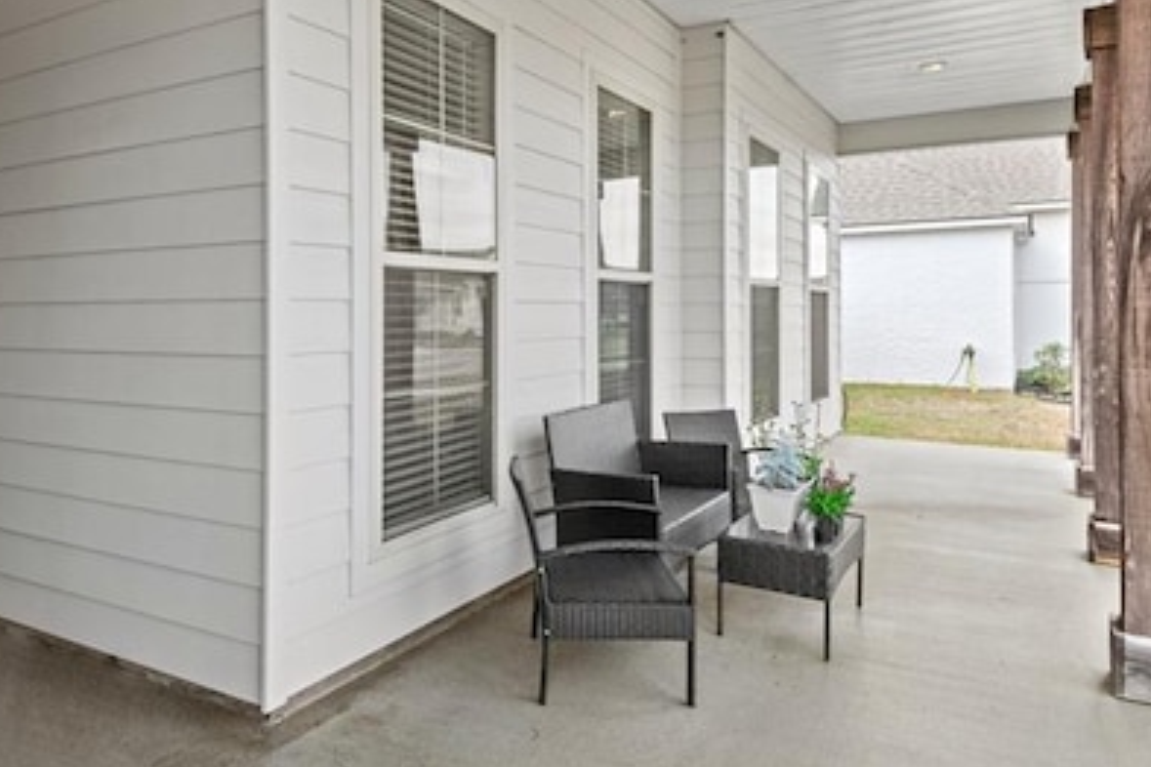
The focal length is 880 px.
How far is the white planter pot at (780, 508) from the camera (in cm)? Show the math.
Opposite edges: (752, 516), (809, 516)
Real size ≈ 24.3 cm
Size in pixels = 809 − 752 = 57 px
Distance from the camera = focal length × real size ÷ size in pixels = 880 × 24.3 ÷ 57 = 375.2 cm
